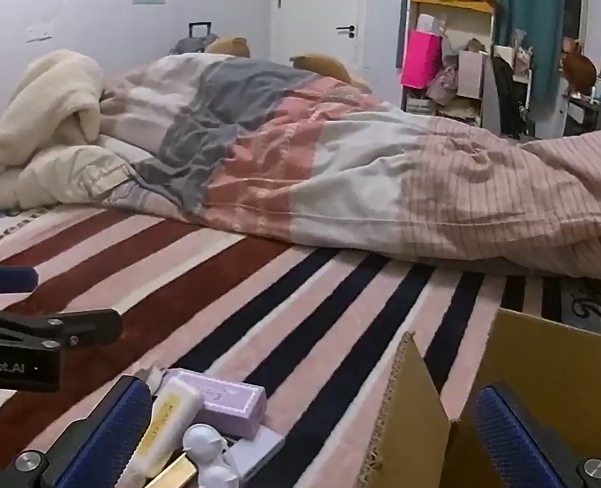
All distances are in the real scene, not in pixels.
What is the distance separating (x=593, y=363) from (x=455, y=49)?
8.962ft

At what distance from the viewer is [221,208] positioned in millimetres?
621

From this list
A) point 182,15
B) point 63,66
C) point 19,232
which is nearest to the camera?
point 19,232

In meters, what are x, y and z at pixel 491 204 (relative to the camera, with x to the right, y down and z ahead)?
(0.248, -0.055, 0.458)

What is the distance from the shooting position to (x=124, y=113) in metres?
0.736

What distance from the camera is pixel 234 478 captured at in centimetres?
24.2

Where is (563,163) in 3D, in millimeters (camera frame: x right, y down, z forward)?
(367, -121, 443)

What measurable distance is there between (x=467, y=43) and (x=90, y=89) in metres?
2.518

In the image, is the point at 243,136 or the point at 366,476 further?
the point at 243,136

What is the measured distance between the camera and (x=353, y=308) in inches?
17.88

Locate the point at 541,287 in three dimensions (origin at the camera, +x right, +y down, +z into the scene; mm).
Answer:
(369, 61, 505)

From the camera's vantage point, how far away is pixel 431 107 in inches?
98.04

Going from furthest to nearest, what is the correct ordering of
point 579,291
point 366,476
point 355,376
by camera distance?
point 579,291 → point 355,376 → point 366,476

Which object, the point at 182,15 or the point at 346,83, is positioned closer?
the point at 346,83

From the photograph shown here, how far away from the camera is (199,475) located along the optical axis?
0.799 feet

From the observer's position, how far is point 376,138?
0.593 m

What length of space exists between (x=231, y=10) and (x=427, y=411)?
3.318 metres

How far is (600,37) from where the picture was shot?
1.784 m

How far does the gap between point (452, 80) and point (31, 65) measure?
238.9 centimetres

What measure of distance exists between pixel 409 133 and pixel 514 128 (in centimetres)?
157.5

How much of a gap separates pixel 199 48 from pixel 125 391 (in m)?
2.604

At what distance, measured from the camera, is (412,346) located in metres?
0.169

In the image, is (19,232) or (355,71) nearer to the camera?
(19,232)
